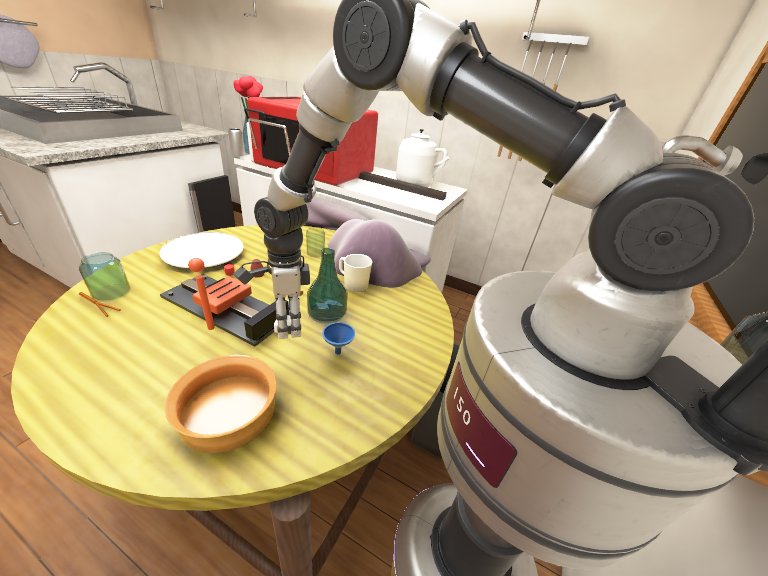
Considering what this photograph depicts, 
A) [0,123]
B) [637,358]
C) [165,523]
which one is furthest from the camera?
[0,123]

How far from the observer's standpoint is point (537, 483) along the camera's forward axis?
1.250 ft

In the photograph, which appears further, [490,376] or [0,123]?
[0,123]

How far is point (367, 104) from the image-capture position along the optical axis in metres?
0.449

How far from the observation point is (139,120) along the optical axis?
1.907 meters

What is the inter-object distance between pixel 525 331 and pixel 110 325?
3.162 feet

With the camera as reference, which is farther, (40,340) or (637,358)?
(40,340)

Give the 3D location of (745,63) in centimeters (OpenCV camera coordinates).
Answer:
(132.0, -82.0, 121.8)

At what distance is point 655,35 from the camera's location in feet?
4.964

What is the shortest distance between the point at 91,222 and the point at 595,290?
88.10 inches

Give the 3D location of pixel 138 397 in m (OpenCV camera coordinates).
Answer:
(-0.502, 0.224, 0.681)

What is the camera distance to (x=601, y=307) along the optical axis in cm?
33.8

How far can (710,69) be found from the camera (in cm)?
148.2

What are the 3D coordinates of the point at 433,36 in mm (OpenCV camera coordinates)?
(50, -254, 337)

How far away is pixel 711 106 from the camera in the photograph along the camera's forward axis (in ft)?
4.533

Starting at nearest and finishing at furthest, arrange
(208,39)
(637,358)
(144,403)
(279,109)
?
1. (637,358)
2. (144,403)
3. (279,109)
4. (208,39)

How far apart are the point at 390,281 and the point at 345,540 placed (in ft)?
2.963

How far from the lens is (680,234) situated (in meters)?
0.287

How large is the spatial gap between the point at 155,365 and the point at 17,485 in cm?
103.0

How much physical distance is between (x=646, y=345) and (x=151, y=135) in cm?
248.1

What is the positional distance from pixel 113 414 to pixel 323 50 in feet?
7.996

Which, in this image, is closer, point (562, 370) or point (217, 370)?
point (562, 370)

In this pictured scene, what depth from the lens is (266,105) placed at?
1.511 m
